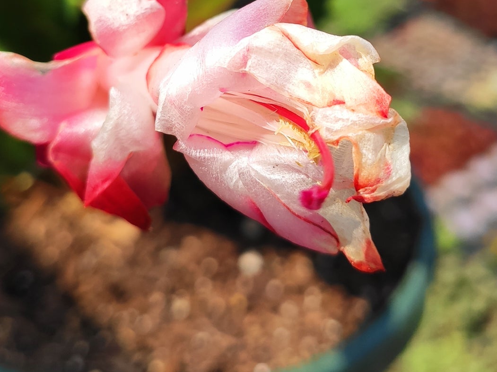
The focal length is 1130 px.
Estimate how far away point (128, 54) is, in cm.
17.5
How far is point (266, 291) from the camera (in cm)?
30.3
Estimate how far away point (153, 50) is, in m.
0.176
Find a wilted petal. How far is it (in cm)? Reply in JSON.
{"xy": [128, 150], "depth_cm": 16.8}
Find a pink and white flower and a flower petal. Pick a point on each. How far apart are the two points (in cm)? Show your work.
Pink and white flower: pixel (287, 126), depth: about 15.8 cm
Flower petal: pixel (260, 189), depth: about 15.7 cm
Offset across the image: about 1.0 cm
Depth offset = 15.8 - 15.7 = 0.1 cm
Distance = sqrt(offset across the image^2 + depth offset^2) = sqrt(1.0^2 + 0.1^2) = 1.0 cm
